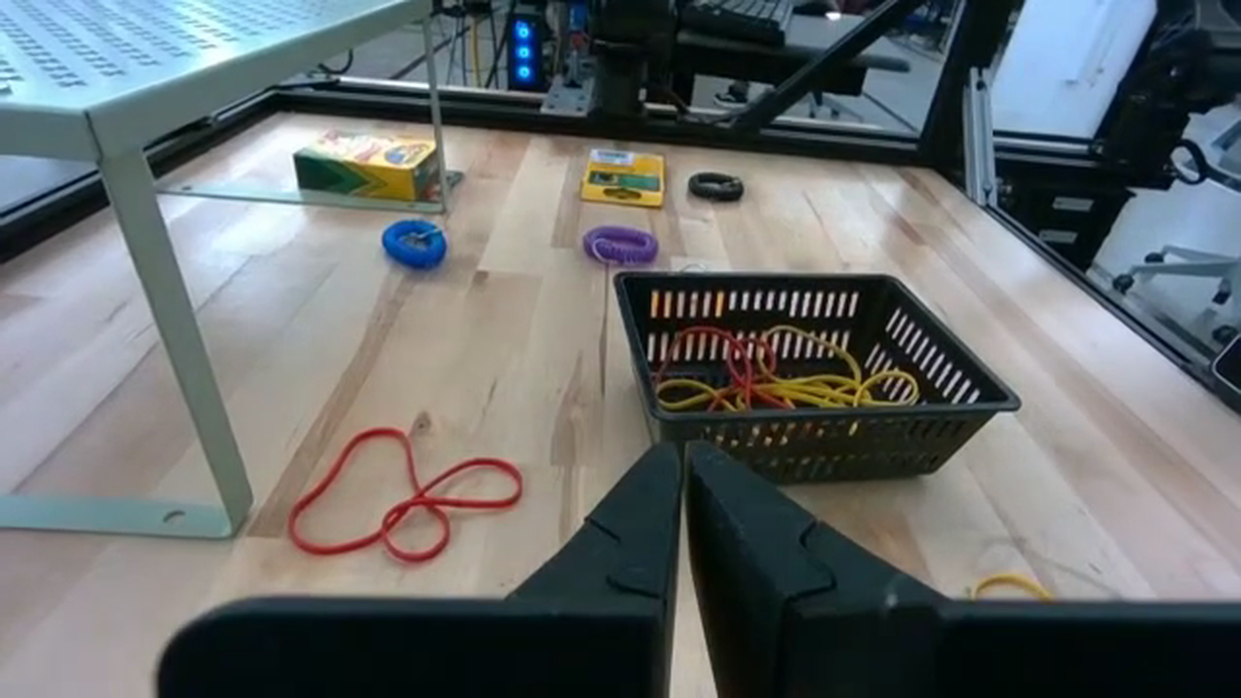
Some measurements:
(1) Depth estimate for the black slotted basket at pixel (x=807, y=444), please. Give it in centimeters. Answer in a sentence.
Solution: The estimated depth of the black slotted basket at pixel (x=807, y=444) from the camera is 25.9 centimeters.
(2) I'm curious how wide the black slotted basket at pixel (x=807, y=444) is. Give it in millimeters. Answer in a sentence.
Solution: For the black slotted basket at pixel (x=807, y=444), the width is 157 millimeters.
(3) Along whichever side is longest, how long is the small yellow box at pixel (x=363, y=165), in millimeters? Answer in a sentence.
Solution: End to end, the small yellow box at pixel (x=363, y=165) spans about 111 millimeters.
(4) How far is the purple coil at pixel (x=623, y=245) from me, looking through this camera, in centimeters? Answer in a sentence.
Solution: The estimated depth of the purple coil at pixel (x=623, y=245) from the camera is 46.4 centimeters.
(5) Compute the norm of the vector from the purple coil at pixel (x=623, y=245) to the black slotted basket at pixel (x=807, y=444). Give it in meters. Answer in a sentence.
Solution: Measured in 3D, the distance from the purple coil at pixel (x=623, y=245) to the black slotted basket at pixel (x=807, y=444) is 0.249 meters.
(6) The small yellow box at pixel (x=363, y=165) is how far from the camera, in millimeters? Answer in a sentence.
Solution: The distance between the lens and the small yellow box at pixel (x=363, y=165) is 498 millimeters.
